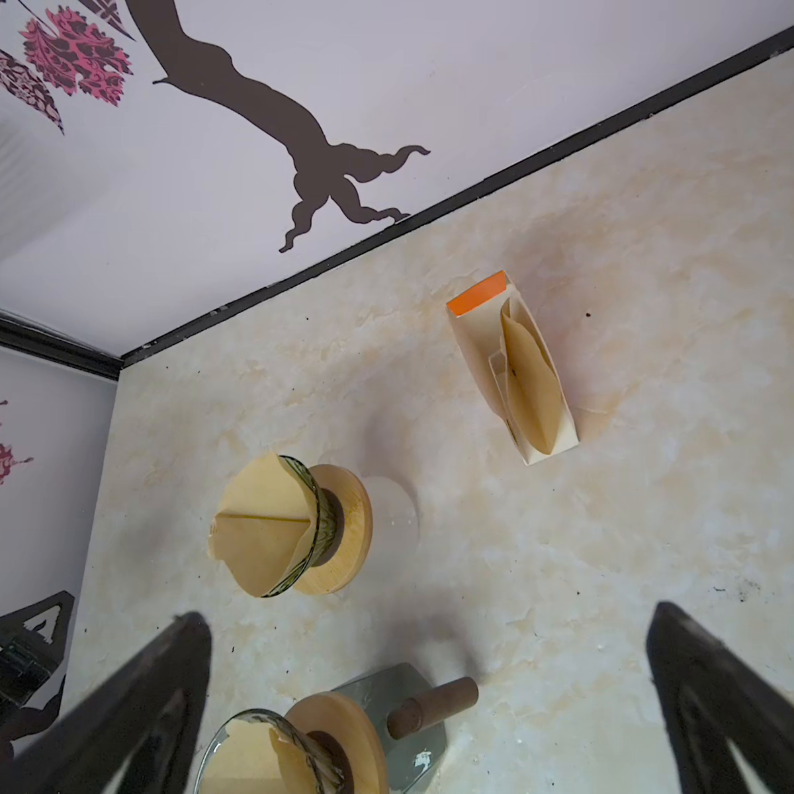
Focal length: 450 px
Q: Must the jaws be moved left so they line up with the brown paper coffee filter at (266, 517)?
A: yes
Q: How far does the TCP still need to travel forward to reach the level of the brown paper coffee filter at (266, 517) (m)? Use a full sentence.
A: Along where the gripper points, the separation between its tips and the brown paper coffee filter at (266, 517) is 0.219 m.
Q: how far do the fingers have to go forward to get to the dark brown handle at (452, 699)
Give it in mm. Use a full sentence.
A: Along the tool axis, the dark brown handle at (452, 699) sits beyond the tool tip by 133 mm.
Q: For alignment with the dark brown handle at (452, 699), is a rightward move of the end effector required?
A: yes
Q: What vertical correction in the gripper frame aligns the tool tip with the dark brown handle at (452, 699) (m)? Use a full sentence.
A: The up/down move of the end effector in its own frame that lines it up with the dark brown handle at (452, 699) is 0.262 m down.
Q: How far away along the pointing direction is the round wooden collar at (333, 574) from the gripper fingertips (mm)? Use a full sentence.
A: The gripper's remaining advance to be level with the round wooden collar at (333, 574) is 192 mm.
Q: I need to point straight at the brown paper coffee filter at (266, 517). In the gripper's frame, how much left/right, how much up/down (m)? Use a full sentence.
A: In the tool frame, pointing the fingers straight at the brown paper coffee filter at (266, 517) calls for a shift of 0.129 m left and 0.174 m down.
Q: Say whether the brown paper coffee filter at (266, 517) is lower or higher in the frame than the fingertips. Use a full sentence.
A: The brown paper coffee filter at (266, 517) is higher in the frame.
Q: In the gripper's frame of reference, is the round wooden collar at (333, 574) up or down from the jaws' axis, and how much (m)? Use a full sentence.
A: The up/down move of the end effector in its own frame that lines it up with the round wooden collar at (333, 574) is 0.206 m down.
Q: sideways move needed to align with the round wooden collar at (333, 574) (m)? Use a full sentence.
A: The lateral offset of the round wooden collar at (333, 574) from the gripper fingertips is 0.073 m left.
